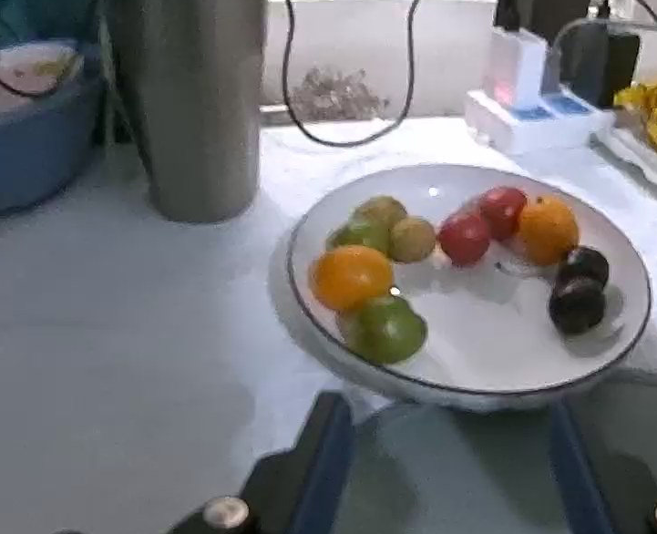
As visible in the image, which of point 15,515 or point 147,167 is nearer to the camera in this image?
point 15,515

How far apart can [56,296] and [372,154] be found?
0.238m

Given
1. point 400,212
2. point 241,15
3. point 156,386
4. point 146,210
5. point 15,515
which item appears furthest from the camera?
point 146,210

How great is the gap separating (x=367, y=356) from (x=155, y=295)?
0.126m

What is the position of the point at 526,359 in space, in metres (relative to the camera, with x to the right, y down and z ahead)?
(0.089, 0.042, 0.239)

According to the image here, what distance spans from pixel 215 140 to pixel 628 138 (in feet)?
1.007

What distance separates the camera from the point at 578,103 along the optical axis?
41.6cm

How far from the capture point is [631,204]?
0.346 m

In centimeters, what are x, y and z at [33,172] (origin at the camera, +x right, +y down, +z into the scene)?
(-19.3, -5.9, 32.1)

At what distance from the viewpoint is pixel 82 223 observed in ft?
1.099

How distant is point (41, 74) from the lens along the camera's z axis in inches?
14.29

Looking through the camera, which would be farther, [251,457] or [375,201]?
[375,201]

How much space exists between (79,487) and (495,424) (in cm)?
17.5

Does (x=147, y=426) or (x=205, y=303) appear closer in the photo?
(x=147, y=426)

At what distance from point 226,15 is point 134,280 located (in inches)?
5.76

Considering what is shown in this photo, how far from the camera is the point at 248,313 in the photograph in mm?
278

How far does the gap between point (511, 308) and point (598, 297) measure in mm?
45

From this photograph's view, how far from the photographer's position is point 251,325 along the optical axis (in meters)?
0.270

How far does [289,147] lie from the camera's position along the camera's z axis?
40.9 cm

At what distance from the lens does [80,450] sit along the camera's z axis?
8.37 inches

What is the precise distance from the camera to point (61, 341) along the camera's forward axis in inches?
10.20

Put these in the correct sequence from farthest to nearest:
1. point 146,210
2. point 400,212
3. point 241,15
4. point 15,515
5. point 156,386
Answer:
point 146,210, point 400,212, point 241,15, point 156,386, point 15,515

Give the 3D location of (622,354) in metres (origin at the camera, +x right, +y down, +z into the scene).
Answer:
(0.119, 0.036, 0.204)
